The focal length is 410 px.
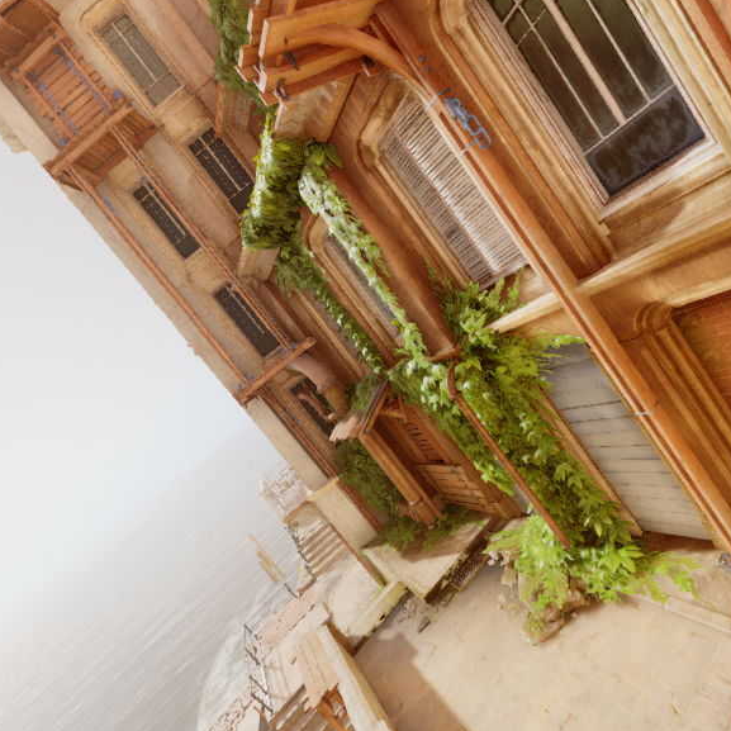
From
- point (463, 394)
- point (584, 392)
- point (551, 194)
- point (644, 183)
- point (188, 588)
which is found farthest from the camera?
point (188, 588)

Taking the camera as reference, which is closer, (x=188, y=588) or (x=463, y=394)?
(x=463, y=394)

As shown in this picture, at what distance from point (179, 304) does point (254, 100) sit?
18.2ft

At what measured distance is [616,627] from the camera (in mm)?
5909

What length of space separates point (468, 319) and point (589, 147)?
2679 mm

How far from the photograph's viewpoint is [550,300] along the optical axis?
204 inches

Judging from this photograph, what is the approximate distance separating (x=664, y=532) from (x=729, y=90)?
255 inches

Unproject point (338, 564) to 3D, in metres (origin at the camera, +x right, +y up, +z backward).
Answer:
(-1.23, -9.31, -18.66)

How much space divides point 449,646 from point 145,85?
1685 cm

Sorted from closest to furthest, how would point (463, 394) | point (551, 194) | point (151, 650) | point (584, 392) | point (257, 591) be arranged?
1. point (551, 194)
2. point (584, 392)
3. point (463, 394)
4. point (257, 591)
5. point (151, 650)

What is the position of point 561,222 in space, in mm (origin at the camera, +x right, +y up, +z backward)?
(2280, 1652, -4691)

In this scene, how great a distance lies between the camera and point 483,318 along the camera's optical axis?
621cm

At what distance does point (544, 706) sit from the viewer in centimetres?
564

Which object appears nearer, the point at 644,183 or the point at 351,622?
the point at 644,183

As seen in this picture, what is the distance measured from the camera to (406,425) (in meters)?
11.2

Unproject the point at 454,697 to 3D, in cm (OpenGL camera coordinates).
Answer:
(152, -568, -669)

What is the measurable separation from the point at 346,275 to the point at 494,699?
824 centimetres

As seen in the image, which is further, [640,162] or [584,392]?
[584,392]

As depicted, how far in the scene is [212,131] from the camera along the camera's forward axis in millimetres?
12736

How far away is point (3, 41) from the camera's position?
11440 millimetres

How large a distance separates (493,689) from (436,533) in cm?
468

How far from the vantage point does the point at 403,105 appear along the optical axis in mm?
5619

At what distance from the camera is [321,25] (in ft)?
14.0
